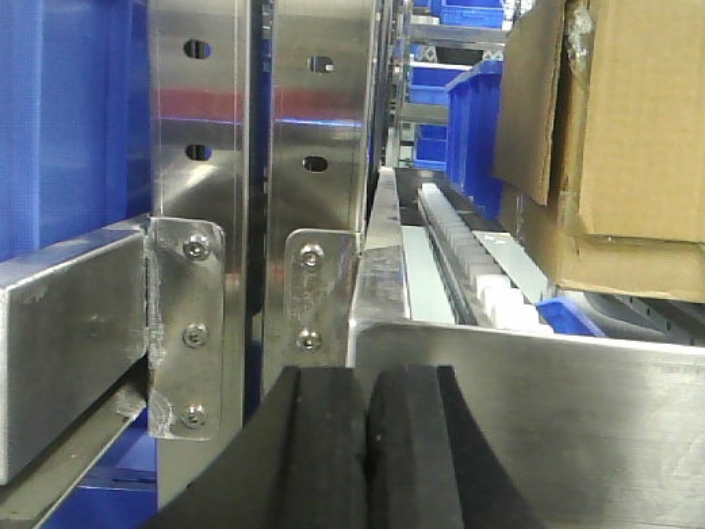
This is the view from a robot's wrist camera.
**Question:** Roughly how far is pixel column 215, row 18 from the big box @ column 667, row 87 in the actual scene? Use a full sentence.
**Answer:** The segment joining pixel column 215, row 18 and the big box @ column 667, row 87 has a length of 9.6 inches.

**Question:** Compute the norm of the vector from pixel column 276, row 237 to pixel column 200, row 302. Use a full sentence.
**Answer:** The direct distance between pixel column 276, row 237 and pixel column 200, row 302 works out to 2.2 inches.

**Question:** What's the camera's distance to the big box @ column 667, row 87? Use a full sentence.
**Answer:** From the lens, the big box @ column 667, row 87 is about 14.2 inches away.

